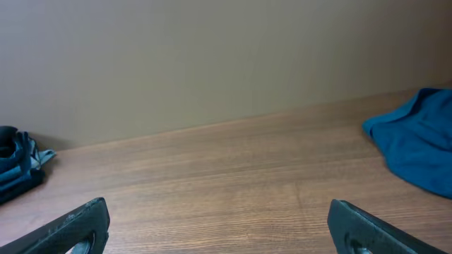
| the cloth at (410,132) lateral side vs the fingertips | Right. |
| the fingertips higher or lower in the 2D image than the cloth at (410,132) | Lower. |
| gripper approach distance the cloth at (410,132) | 0.281 m. |
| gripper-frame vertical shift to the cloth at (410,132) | 0.101 m down. |
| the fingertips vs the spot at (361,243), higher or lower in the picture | Higher. |
